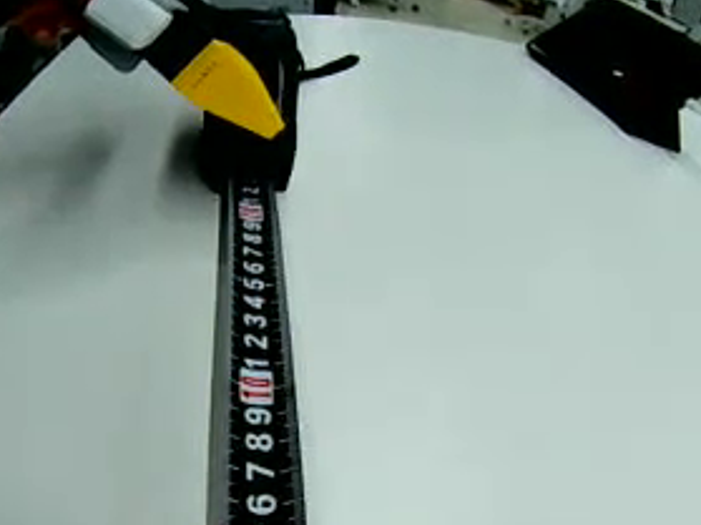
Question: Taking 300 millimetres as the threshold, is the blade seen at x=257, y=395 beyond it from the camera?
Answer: No.

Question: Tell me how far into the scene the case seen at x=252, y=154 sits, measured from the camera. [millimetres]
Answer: ~253 millimetres.

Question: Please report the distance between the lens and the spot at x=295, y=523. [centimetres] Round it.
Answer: ~12 centimetres.

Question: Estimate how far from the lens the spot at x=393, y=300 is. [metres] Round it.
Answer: ~0.22 metres.

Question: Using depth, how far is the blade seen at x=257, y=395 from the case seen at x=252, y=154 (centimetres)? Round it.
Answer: ~14 centimetres.

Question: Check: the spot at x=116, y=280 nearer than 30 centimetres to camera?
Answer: Yes.

